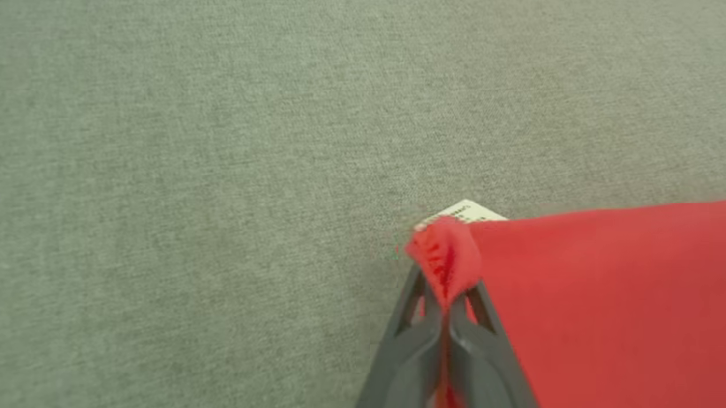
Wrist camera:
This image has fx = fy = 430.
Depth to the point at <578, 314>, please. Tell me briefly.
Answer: Looks like 13.2 cm.
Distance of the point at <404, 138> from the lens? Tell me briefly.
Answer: Somewhere near 16.6 cm.
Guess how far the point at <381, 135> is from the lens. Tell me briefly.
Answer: The depth is 16.5 cm.
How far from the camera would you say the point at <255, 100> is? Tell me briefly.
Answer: Roughly 16.4 cm.
